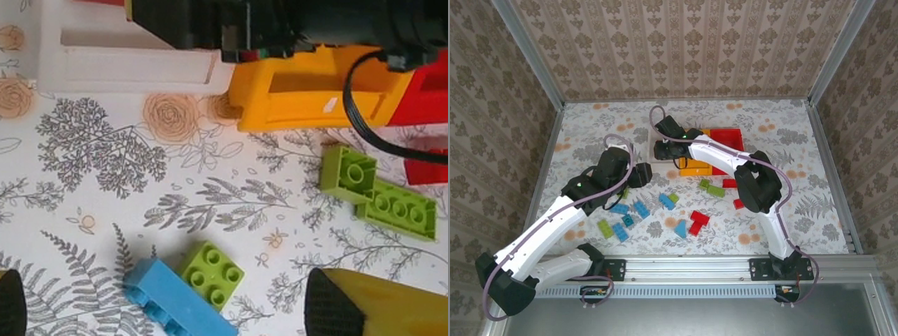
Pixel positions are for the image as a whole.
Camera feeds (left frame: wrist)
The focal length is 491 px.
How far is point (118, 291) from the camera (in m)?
0.289
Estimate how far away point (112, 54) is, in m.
0.282
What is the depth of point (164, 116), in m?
0.331
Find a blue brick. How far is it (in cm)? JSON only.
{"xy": [177, 307], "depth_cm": 26.6}
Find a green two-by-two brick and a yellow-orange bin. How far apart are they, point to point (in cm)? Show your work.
Green two-by-two brick: pixel (212, 274), depth ≈ 29.0 cm
Yellow-orange bin: pixel (302, 94), depth ≈ 31.7 cm
Gap in the image plane ≈ 12.4 cm
Depth gap = 31.7 − 29.0 = 2.7 cm
Distance = √(gap in the image plane² + depth gap²) = √(12.4² + 2.7²) = 12.7 cm
